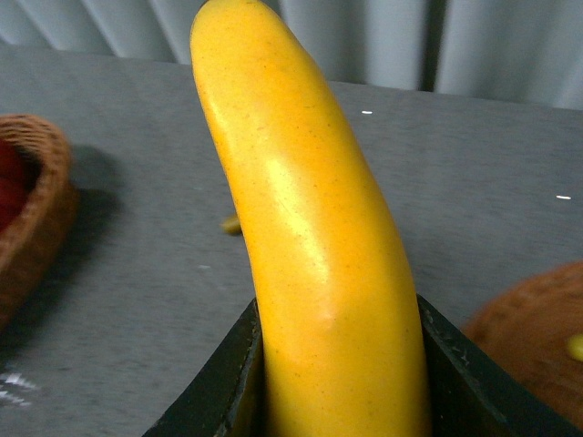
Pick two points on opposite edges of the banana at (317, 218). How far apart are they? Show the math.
Actual size ≈ 3.4 cm
Edges: (243, 234), (386, 204)
Size in the image = √((386 - 243)² + (234 - 204)²) = 146 px
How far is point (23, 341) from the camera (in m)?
0.305
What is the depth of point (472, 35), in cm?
33.7
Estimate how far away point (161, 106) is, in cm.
47.5
